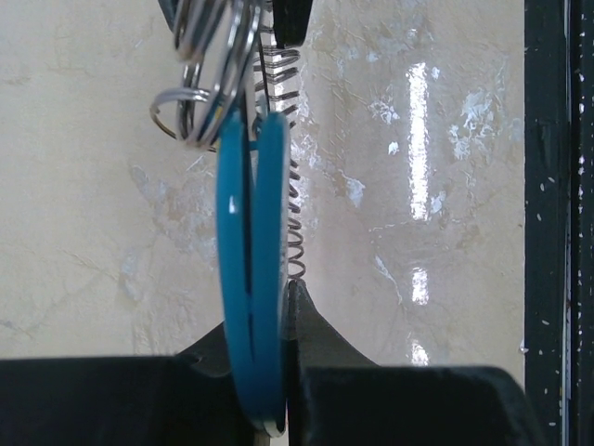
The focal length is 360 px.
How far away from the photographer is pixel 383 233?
0.31 meters

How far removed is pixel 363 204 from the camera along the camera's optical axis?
1.008 feet

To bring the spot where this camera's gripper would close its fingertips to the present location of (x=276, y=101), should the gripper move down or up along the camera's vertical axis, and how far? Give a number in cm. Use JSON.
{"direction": "up", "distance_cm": 13.0}

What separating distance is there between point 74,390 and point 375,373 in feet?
0.09

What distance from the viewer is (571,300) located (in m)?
0.30

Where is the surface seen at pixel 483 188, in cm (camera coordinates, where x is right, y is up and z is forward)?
(15.0, 3.1, 30.0)

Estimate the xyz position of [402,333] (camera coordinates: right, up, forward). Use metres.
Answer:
(0.086, -0.092, 0.311)

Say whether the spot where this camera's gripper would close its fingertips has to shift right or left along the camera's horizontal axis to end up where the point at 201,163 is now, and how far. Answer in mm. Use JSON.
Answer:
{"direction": "left", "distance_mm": 80}

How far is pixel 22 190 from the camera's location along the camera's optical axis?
0.33 meters

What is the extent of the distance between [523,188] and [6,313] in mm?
477

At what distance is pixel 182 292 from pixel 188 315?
0.071 feet

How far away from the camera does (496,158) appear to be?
298 mm

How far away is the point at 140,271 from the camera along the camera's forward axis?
12.74 inches

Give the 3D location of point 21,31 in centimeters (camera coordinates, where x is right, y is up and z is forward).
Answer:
(-24.9, 17.2, 31.8)

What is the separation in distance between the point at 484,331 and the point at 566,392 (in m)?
0.09

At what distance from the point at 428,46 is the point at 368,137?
0.09 metres

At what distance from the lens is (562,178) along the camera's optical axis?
0.30 meters

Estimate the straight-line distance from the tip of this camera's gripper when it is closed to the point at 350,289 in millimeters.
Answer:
174

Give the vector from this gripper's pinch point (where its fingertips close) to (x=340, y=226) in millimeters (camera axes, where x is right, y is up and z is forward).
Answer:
(40, 24, 161)

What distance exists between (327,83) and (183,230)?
6.99 inches

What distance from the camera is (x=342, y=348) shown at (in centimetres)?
8.0

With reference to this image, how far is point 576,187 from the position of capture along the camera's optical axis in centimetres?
29.4
